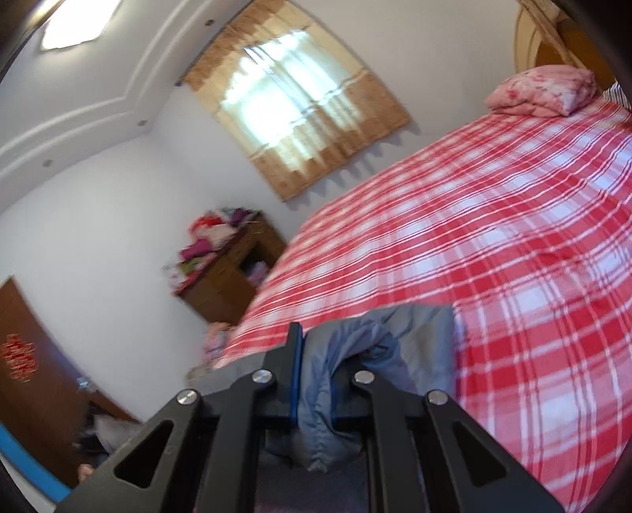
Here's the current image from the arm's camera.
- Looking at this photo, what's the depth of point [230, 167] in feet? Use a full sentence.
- In camera coordinates, point [230, 167] has a depth of 8.0 ft.
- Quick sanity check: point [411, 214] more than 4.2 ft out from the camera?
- no
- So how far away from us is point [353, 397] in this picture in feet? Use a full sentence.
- The photo places point [353, 397] at a depth of 0.2 ft.
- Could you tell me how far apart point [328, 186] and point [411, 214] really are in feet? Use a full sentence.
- Point [328, 186] and point [411, 214] sit about 5.9 ft from each other.
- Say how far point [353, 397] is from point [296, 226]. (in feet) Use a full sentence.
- The straight-line distance between point [353, 397] and point [296, 226] is 8.8 ft.
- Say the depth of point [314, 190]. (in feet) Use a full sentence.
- The distance between the lens and point [314, 190] is 7.8 ft.
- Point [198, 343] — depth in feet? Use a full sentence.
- In camera coordinates, point [198, 343] has a depth of 6.8 ft.
